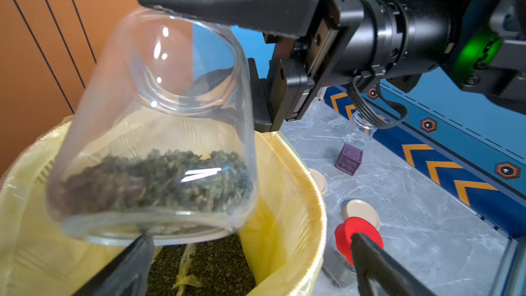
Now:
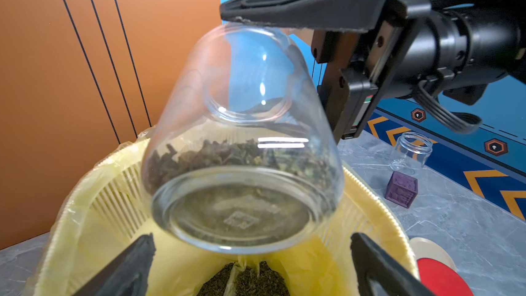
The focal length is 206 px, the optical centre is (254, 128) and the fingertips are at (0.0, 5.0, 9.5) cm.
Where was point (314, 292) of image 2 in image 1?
[261, 247]
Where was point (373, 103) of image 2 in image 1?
[312, 95]
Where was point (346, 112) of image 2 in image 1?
[285, 102]
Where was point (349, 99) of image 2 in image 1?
[287, 92]
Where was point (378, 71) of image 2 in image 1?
[316, 66]
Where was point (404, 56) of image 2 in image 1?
[341, 54]
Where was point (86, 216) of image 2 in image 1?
[30, 190]
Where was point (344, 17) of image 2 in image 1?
[275, 22]
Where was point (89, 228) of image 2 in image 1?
[36, 201]
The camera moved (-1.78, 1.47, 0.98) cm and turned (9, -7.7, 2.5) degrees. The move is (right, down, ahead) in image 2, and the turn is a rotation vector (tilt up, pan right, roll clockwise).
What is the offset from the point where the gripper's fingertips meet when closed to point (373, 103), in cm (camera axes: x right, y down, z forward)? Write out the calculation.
Same point in image 1: (312, 95)
Lens distortion: small
Corrected for the turn = (312, 95) rotated by (-9, 7.7, -2.5) degrees = (341, 124)
Parallax in x = 341 − 373 = -32 px
Pixels from centre = 341 − 254 = 87 px
Depth = (focal length × move right − pixels from centre × move ahead) / parallax = (206 × (-1.78) − 87 × 0.98) / (-32) = (-366.68 − 85.26) / (-32) = -451.94 / (-32) = 14.1 cm
Right of the camera = (x − centre x) × depth / focal length = (373 − 254) × 14.1 / 206 = 8.1 cm
Down from the camera = (y − centre y) × depth / focal length = (103 − 128) × 14.1 / 206 = -1.7 cm
Offset = (right, down, depth) − fingertips = (8.1, -1.7, 14.1) − (0.0, 5.0, 9.5) = (8.1, -6.7, 4.6) cm
Between the fingers? no
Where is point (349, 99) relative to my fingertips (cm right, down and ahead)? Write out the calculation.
Same point in image 1: (287, 92)
Lens distortion: small
Corrected for the turn = (287, 92) rotated by (-9, 7.7, -2.5) degrees = (315, 122)
Parallax in x = 315 − 349 = -34 px
Pixels from centre = 315 − 254 = 61 px
Depth = (focal length × move right − pixels from centre × move ahead) / parallax = (206 × (-1.78) − 61 × 0.98) / (-34) = (-366.68 − 59.78) / (-34) = -426.46 / (-34) = 12.5 cm
Right of the camera = (x − centre x) × depth / focal length = (349 − 254) × 12.5 / 206 = 5.8 cm
Down from the camera = (y − centre y) × depth / focal length = (99 − 128) × 12.5 / 206 = -1.8 cm
Offset = (right, down, depth) − fingertips = (5.8, -1.8, 12.5) − (0.0, 5.0, 9.5) = (5.8, -6.8, 3.0) cm
Between the fingers? no
